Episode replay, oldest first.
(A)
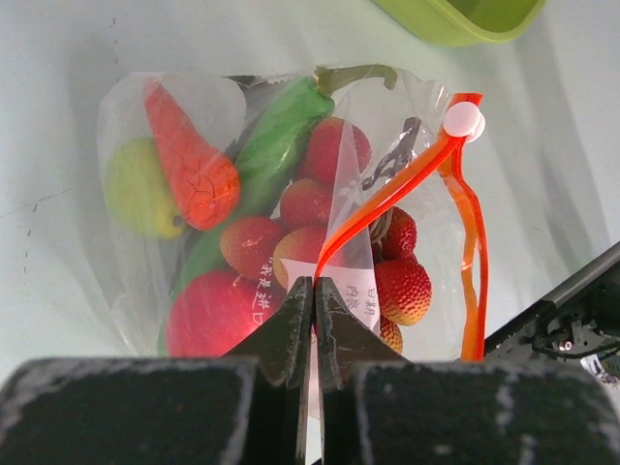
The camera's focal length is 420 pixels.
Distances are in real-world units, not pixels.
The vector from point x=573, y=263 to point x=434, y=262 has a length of 21.1 cm.
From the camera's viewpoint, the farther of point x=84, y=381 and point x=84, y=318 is point x=84, y=318.
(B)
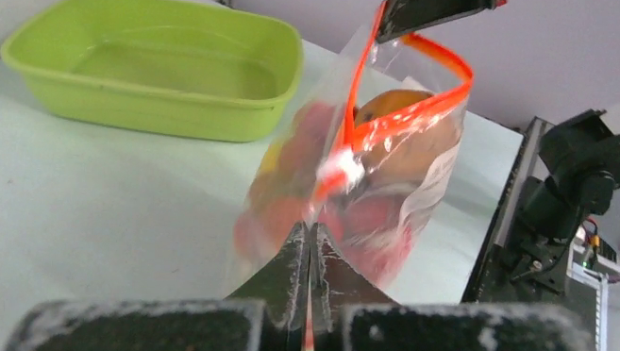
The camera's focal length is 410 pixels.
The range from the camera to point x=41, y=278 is 35.3 cm.
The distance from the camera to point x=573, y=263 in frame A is 50.9 cm.
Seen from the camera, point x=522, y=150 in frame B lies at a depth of 66.7 cm.
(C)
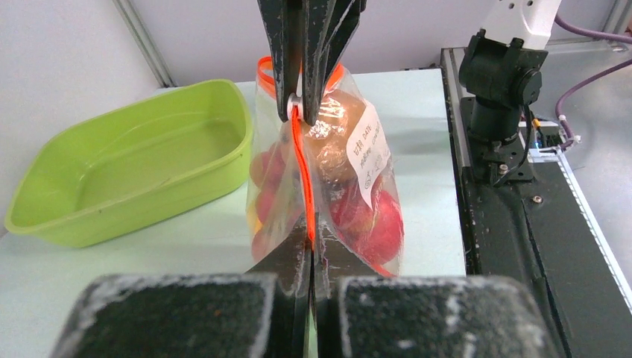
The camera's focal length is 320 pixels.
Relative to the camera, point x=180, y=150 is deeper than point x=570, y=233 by 25.8 cm.
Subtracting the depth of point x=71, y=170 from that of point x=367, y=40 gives 15.2 cm.
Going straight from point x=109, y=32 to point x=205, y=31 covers 21.1 cm.
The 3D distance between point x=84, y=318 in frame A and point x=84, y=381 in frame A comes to 33.2 cm.
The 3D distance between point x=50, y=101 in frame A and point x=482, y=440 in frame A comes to 37.1 cm.
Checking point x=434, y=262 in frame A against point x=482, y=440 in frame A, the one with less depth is point x=482, y=440 in frame A.
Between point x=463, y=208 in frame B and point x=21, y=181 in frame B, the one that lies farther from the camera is point x=463, y=208 in frame B.
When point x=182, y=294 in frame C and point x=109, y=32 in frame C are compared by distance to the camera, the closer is point x=182, y=294 in frame C.
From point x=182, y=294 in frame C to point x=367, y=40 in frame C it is 76.9 cm.
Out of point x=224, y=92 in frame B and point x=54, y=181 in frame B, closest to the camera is point x=54, y=181 in frame B.
